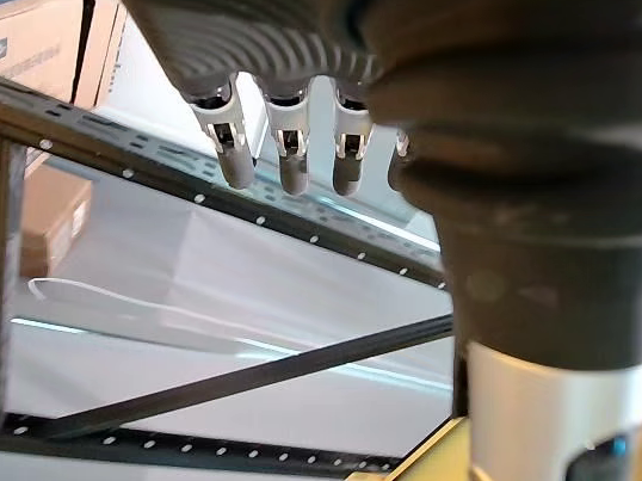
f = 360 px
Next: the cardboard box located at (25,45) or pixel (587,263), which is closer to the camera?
pixel (587,263)
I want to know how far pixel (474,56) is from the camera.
Looks like 47 millimetres.
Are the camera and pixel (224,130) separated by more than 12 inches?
no
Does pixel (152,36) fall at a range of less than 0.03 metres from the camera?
no
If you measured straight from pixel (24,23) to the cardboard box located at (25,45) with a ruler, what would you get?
It's about 38 millimetres.
